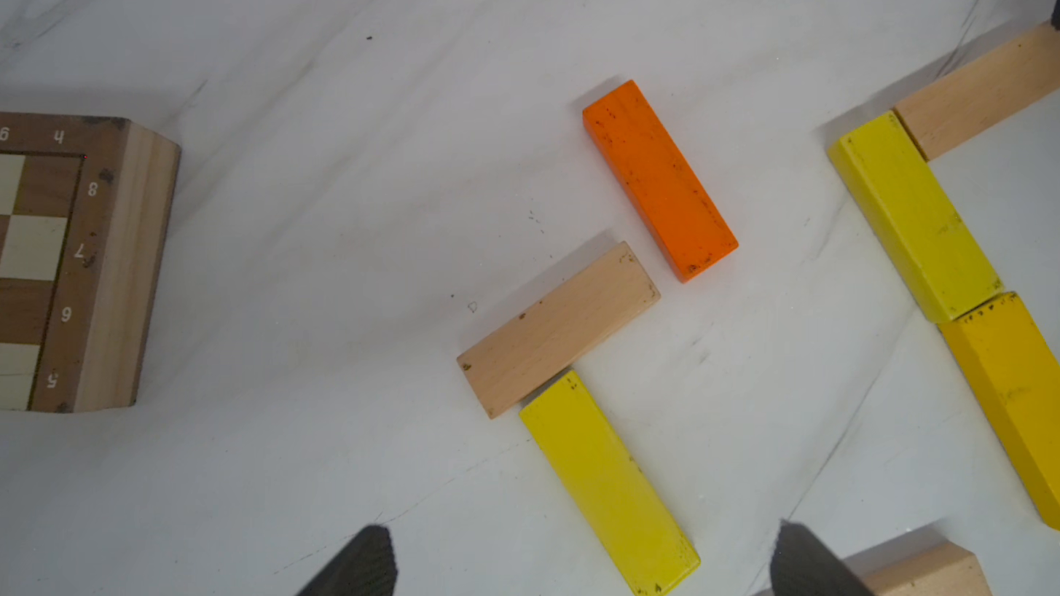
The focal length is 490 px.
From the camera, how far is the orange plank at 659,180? 22.2 centimetres
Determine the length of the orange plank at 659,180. 8.8 centimetres
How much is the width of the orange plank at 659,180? 3.1 centimetres
